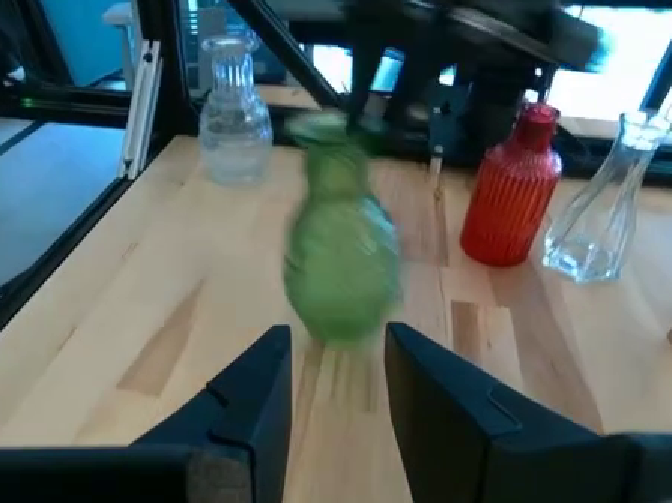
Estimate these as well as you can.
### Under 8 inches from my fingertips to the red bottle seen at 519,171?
No

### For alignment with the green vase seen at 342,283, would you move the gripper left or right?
Right

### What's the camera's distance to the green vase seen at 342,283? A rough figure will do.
About 10 inches

